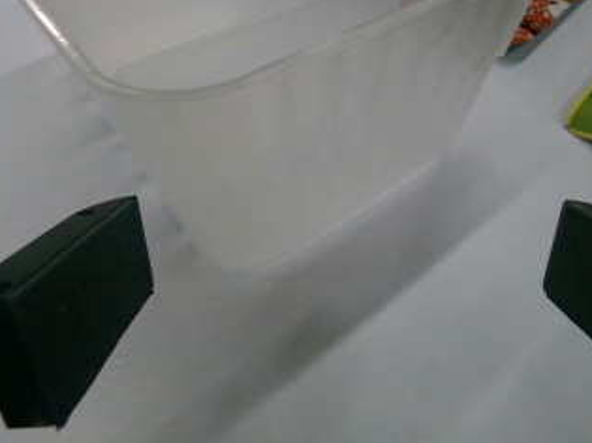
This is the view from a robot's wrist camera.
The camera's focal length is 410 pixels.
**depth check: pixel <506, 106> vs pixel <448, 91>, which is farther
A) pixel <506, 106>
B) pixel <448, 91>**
A

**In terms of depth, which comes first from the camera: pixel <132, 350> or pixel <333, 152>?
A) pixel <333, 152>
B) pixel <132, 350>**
A

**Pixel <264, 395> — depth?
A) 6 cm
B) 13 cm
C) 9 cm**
B

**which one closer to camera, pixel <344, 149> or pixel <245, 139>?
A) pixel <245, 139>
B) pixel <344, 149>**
A

